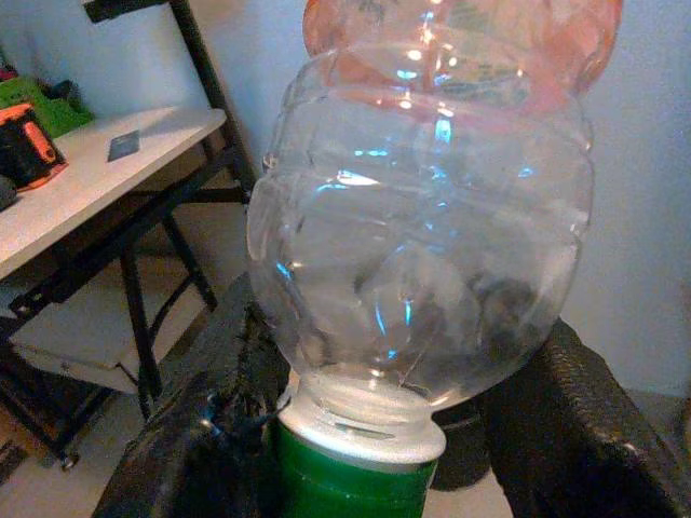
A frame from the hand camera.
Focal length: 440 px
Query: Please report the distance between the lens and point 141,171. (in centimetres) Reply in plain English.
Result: The depth of point 141,171 is 54.0 centimetres.
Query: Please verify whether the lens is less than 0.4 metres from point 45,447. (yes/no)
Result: No.
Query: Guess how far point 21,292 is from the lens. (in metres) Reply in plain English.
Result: Point 21,292 has a depth from the camera of 0.490 metres.
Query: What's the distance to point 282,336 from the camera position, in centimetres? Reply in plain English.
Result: Point 282,336 lies at roughly 7.2 centimetres from the camera.
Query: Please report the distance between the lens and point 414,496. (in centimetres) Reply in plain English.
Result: Point 414,496 sits 6.6 centimetres from the camera.
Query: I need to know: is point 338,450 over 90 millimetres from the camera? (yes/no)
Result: No.
